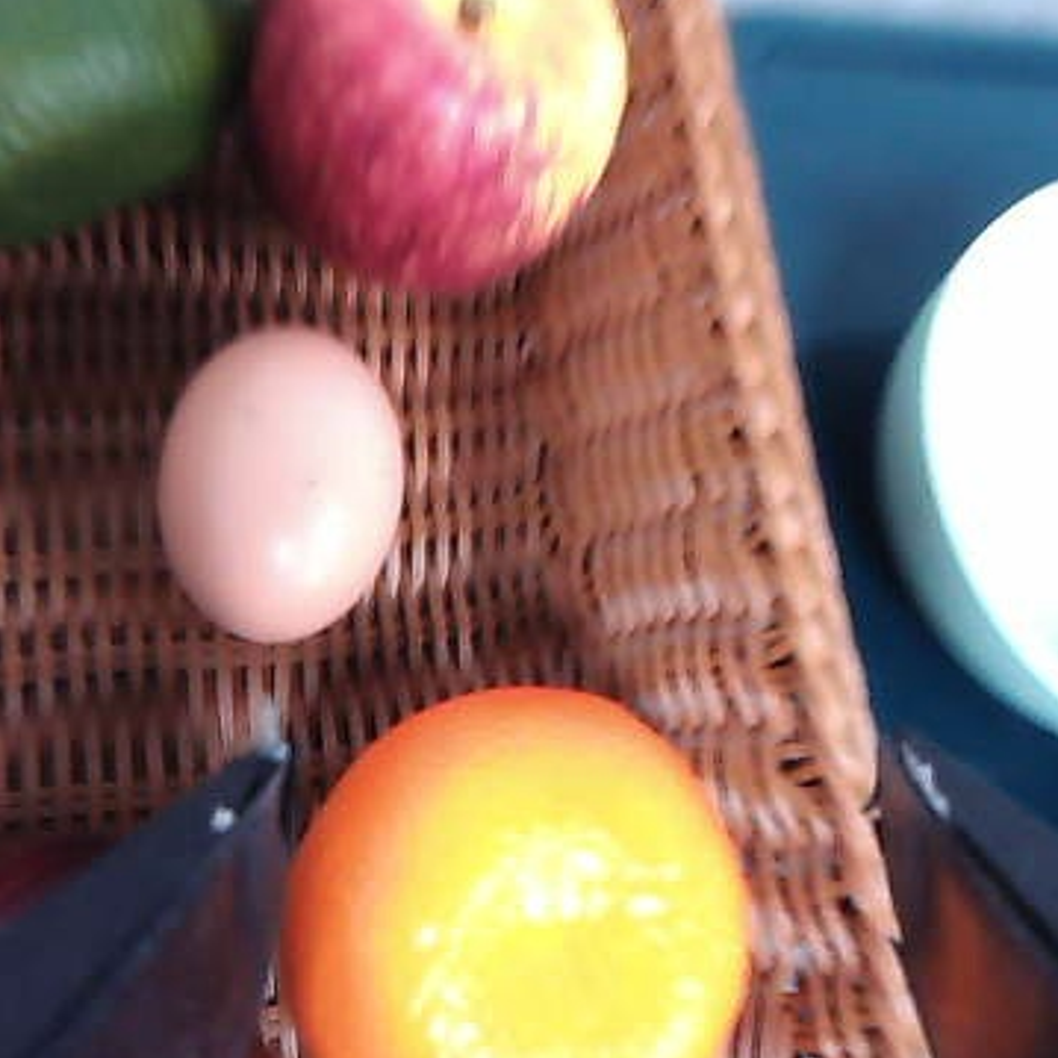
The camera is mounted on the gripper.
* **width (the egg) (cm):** 4.3
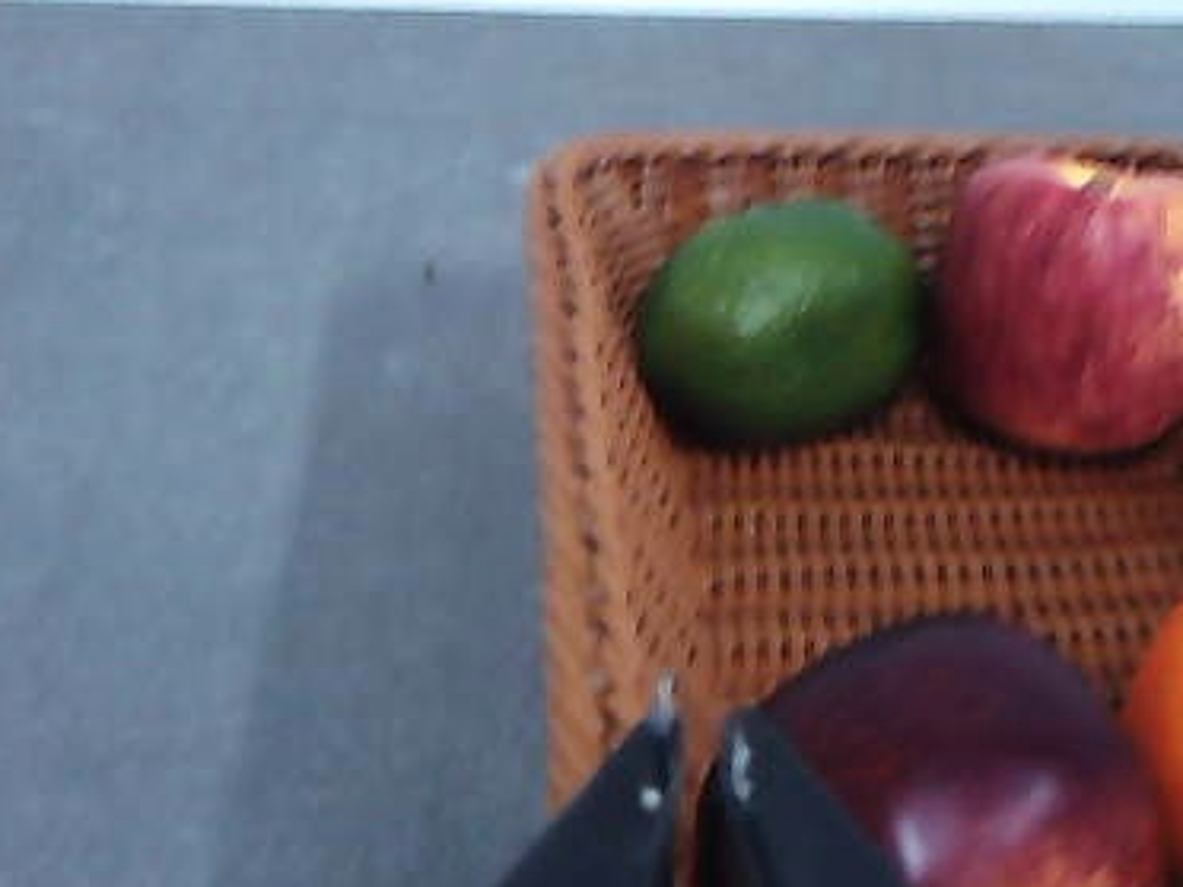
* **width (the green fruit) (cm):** 7.0
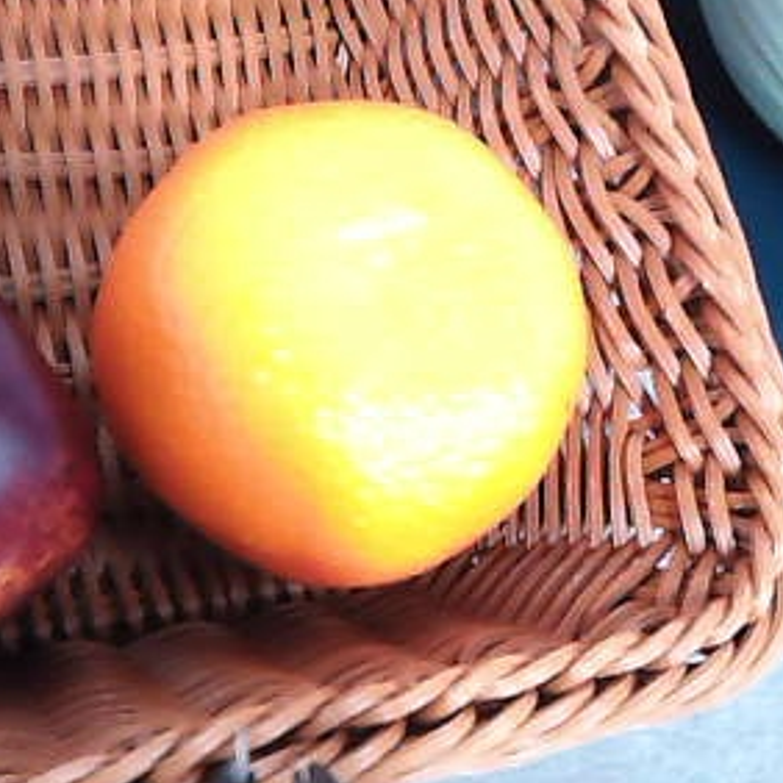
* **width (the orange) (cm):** 7.2
